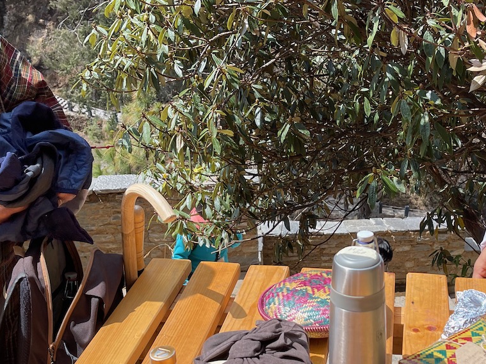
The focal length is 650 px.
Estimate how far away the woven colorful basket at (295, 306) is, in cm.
173.0
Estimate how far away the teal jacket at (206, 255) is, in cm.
349.2
